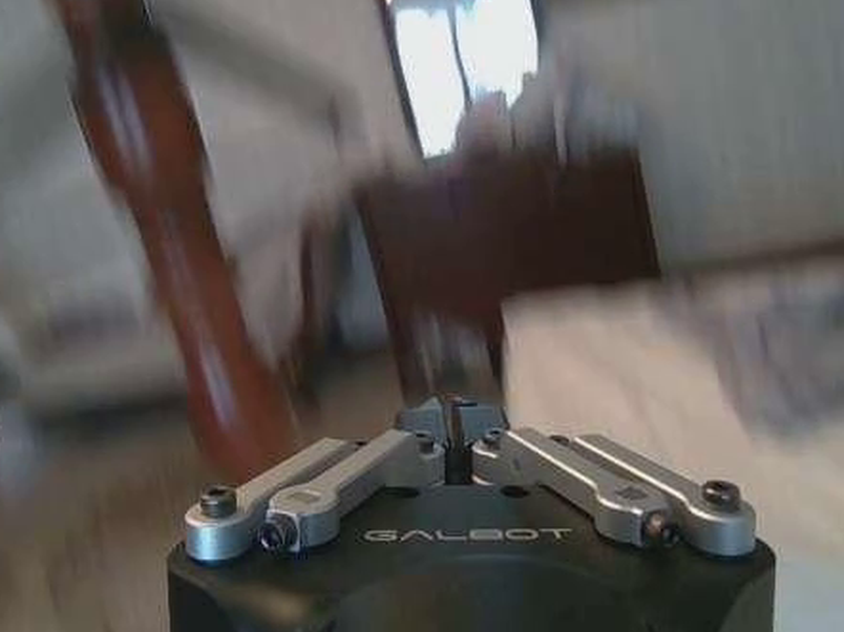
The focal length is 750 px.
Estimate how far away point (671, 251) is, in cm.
346.2
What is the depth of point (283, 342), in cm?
301.3
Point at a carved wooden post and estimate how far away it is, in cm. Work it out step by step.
Position in the image: (130, 100)
Edges: (86, 136), (188, 100)
Apparent span = √((188 − 86)² + (136 − 100)²) = 108 px
Real span ≈ 7.4 cm
Distance from the camera = focal length × real span / apparent span = 750 × 7.4 / 108 = 51.4 cm
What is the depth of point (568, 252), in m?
3.04
